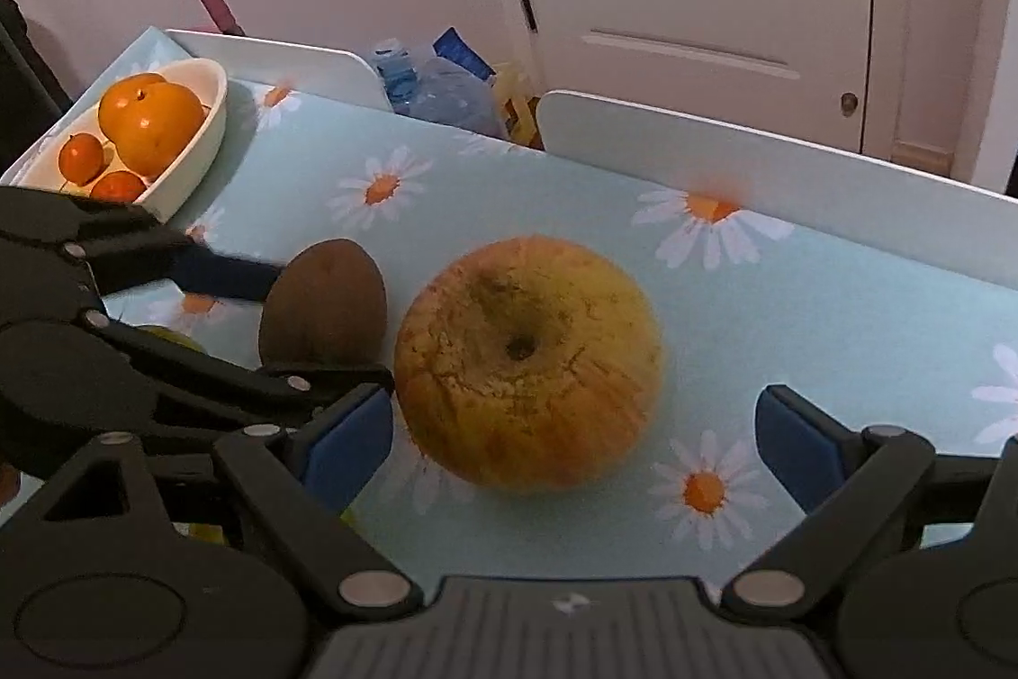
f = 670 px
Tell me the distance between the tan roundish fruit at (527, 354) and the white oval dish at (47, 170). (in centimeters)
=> 43.8 cm.
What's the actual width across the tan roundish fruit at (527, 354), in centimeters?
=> 6.9 cm.
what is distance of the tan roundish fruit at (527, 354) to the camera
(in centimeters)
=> 16.5 cm.
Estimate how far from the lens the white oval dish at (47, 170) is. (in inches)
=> 15.0 in.
